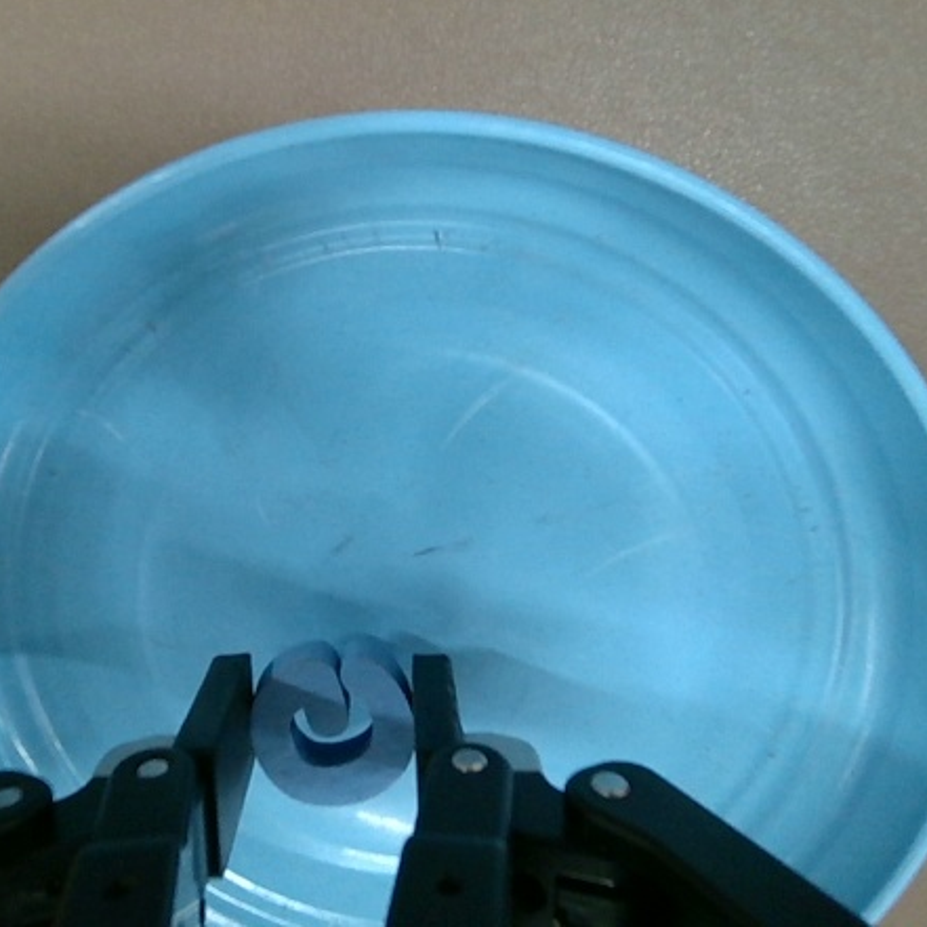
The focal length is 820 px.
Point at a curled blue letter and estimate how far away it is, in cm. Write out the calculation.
Position in the image: (331, 728)
Edges: (322, 642), (342, 803)
Span in pixels = √((342 - 322)² + (803 - 642)²) = 162 px
Real span ≈ 2.9 cm
Distance from the camera = focal length · real span / span in pixels = 820 · 2.9 / 162 = 14.7 cm
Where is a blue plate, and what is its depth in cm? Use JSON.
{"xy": [591, 339], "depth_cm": 14.5}
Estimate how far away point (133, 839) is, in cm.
9.9
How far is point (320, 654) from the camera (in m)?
0.151
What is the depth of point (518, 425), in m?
0.152
